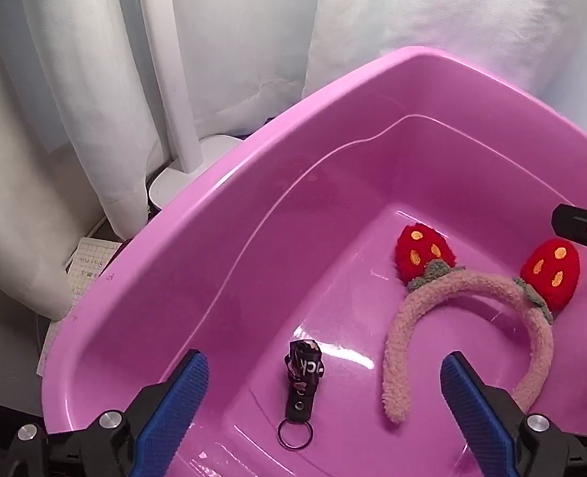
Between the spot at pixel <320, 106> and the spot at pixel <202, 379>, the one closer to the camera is the spot at pixel <202, 379>.
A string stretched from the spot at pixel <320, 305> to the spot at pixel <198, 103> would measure 251 millimetres.
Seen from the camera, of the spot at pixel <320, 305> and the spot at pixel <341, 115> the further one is the spot at pixel <320, 305>.
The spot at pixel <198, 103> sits 332 millimetres from the camera.
